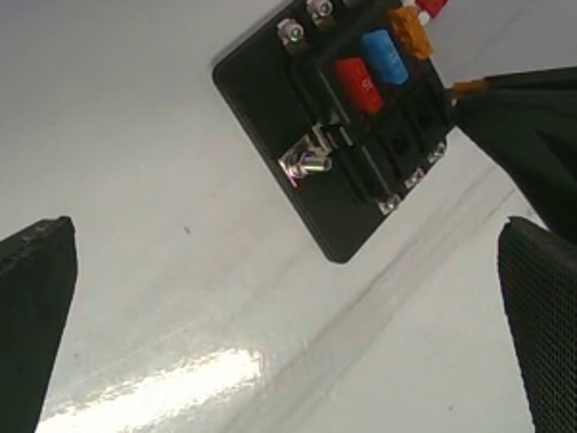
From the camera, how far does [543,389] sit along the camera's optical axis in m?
0.13

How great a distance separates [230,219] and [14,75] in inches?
3.23

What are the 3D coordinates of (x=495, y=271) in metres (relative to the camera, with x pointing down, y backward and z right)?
(0.023, -0.331, 0.090)

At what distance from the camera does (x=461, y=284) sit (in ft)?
1.04

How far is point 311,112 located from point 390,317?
91 mm

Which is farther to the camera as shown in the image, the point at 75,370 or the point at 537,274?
the point at 75,370

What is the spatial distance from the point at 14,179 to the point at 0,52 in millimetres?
34

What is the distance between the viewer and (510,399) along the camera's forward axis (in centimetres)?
34.3

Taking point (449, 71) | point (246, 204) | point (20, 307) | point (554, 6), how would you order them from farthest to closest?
point (554, 6) > point (449, 71) > point (246, 204) > point (20, 307)

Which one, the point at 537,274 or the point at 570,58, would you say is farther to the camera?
the point at 570,58

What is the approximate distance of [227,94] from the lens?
235mm

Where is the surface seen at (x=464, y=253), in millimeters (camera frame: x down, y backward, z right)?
(15, -315, 73)

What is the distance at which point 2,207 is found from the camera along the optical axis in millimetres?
203

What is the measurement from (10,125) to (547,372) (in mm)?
149

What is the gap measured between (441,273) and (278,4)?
0.13 m

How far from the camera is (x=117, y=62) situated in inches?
8.55

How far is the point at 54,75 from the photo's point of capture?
20.7 centimetres

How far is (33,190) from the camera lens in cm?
20.8

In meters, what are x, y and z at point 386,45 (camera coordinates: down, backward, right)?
(-0.057, -0.246, 0.033)

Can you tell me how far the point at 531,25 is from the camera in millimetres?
328

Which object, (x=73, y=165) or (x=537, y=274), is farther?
(x=73, y=165)

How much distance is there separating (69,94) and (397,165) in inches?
4.40

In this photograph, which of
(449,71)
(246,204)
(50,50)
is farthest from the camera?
(449,71)
